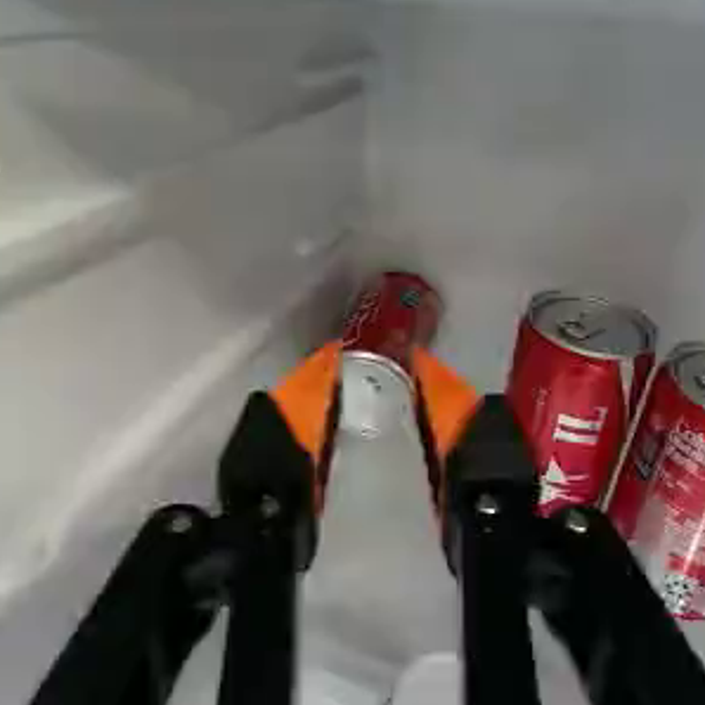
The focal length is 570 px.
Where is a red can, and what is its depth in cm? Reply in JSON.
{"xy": [585, 348], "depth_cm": 22.1}
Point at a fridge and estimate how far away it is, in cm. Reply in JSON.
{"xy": [65, 29], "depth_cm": 13.6}
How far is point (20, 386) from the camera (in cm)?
14.5
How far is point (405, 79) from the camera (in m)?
0.356
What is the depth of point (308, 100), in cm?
27.6
